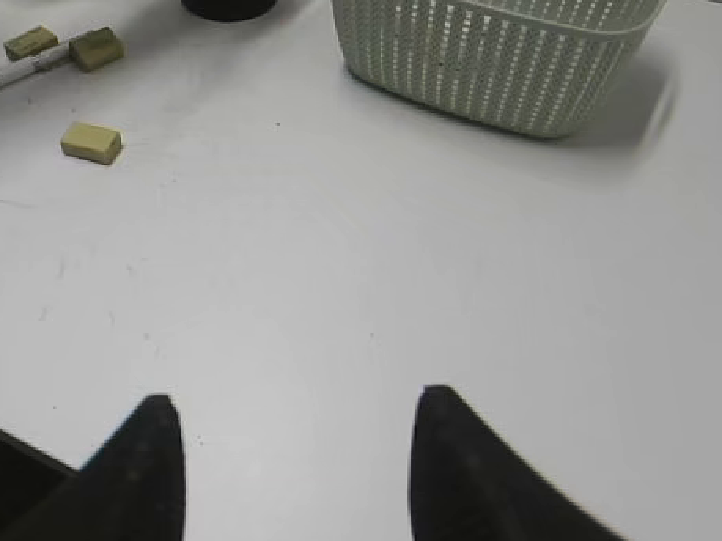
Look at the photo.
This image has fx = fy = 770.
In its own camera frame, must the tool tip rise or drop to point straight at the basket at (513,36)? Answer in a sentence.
Shift up.
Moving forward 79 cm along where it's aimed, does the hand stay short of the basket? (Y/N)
N.
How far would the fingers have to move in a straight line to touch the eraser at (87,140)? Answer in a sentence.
Distance is 41.6 cm.
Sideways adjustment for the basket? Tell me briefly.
Estimate: 13.1 cm to the right.
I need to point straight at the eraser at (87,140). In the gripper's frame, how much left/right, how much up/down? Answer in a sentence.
Go 12.9 cm to the left and 4.3 cm down.
